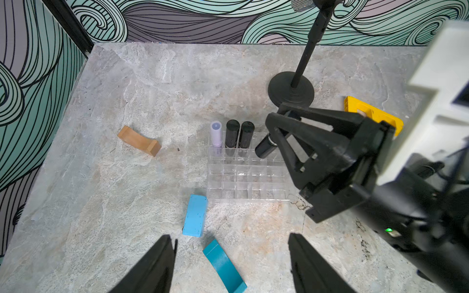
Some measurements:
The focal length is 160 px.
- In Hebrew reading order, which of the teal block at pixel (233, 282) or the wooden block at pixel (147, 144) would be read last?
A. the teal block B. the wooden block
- B
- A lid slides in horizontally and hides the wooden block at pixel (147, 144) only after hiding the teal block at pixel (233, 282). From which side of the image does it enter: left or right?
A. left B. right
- B
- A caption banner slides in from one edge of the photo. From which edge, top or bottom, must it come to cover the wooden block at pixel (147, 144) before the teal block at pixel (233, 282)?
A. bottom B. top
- B
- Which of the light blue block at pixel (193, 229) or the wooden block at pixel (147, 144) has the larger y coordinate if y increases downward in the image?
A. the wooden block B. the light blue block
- B
